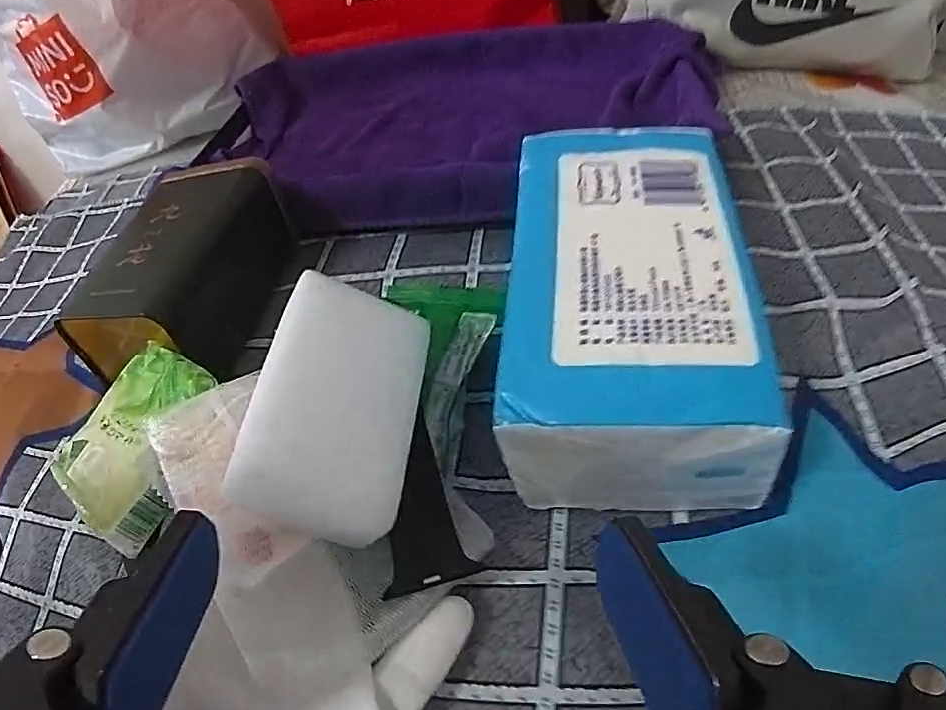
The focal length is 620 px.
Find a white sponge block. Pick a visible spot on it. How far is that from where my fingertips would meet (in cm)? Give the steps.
Where the fingertips would meet: pixel (411, 530), depth ~ 12.9 cm
White sponge block: pixel (323, 440), depth ~ 17.7 cm
Forward = object depth - fingertip depth = 17.7 - 12.9 = 4.8 cm
Right of the fingertips ~ -2.5 cm
Down from the fingertips ~ -1.3 cm
Total distance = sqrt(forward**2 + right**2 + down**2) = sqrt(4.8**2 + (-2.5)**2 + (-1.3)**2) = 5.6 cm
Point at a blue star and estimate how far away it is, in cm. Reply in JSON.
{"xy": [861, 557], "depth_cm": 15.7}
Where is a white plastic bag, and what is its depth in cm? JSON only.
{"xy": [124, 57], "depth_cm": 40.8}
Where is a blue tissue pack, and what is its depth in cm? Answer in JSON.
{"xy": [640, 390], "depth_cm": 16.7}
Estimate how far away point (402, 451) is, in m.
0.186
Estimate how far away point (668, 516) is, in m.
0.197
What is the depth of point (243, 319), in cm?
30.3
